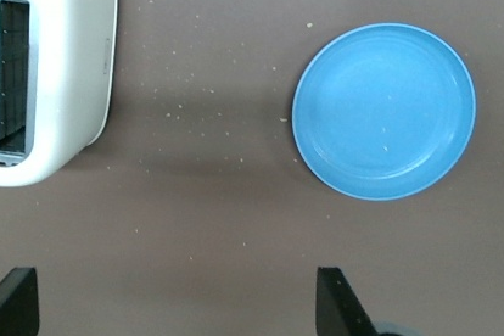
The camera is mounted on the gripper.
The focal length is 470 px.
Q1. Measure the width of the blue plate at 385,110 from the image.
A1. 19.8 cm

Q2. Guess how far the white toaster at 59,63 is from the lens.
A2. 38.0 cm

Q3. Please tell me the depth of the blue plate at 385,110 as seen from the camera.
A3. 53.0 cm

